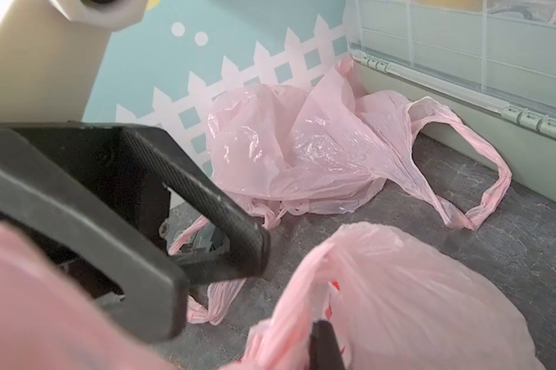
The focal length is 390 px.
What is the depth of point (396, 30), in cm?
51.8
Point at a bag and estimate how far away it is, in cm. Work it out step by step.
Pixel: (306, 151)
Edge pixels: (207, 142), (489, 143)
Span in pixels = sqrt((489 - 207)^2 + (143 - 142)^2) = 282 px
Real span: about 35.8 cm
Depth = focal length * real span / span in pixels = 390 * 35.8 / 282 = 49.5 cm
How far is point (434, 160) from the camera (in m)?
0.531
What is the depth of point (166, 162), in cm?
15.8
